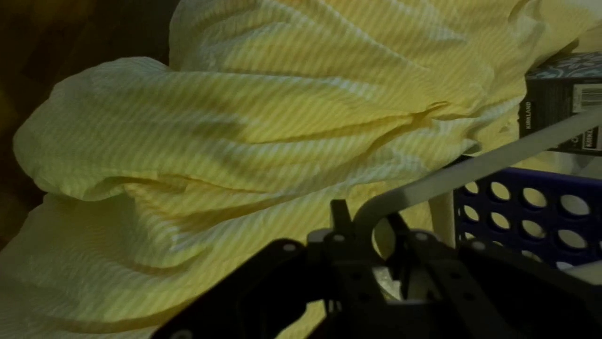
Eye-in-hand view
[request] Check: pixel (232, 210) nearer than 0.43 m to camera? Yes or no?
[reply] yes
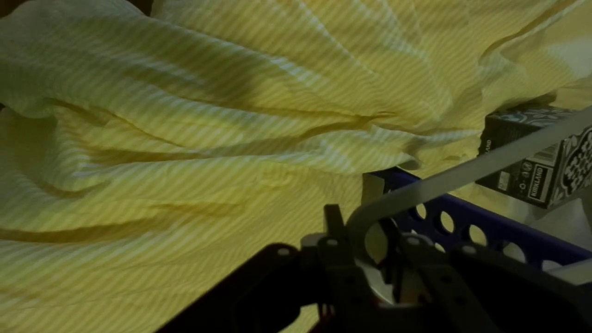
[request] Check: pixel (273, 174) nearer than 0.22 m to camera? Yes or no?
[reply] no
